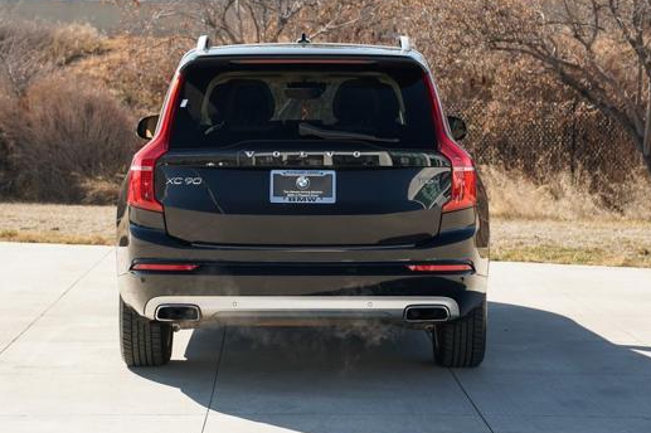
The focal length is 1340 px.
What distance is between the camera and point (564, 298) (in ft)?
35.0

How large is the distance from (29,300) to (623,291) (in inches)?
188

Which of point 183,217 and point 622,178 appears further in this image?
point 622,178

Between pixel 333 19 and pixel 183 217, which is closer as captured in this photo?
pixel 183 217

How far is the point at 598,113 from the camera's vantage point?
21123 mm

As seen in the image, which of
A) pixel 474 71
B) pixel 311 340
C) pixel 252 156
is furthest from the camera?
pixel 474 71

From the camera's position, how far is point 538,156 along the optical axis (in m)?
21.1

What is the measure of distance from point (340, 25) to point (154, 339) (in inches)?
635

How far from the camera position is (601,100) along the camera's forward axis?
20650 mm

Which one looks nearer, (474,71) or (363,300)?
(363,300)

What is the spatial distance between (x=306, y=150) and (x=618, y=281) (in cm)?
553

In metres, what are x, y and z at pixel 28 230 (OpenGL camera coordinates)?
(-3.54, -0.17, -15.93)

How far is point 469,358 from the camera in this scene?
7.75m

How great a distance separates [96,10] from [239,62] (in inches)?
1641

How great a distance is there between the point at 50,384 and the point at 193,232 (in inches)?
49.3

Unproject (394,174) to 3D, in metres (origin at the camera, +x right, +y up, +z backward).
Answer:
(0.36, 0.22, -6.88)

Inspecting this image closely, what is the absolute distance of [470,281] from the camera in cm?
701

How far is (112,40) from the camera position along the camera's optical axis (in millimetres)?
41651

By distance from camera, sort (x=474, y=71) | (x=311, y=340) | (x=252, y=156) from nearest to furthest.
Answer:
1. (x=252, y=156)
2. (x=311, y=340)
3. (x=474, y=71)

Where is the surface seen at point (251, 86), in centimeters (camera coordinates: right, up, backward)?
(-42, 73, -755)

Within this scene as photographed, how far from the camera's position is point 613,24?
19994mm

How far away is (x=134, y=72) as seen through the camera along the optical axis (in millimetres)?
24279

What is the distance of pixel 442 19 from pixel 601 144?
11.1 feet
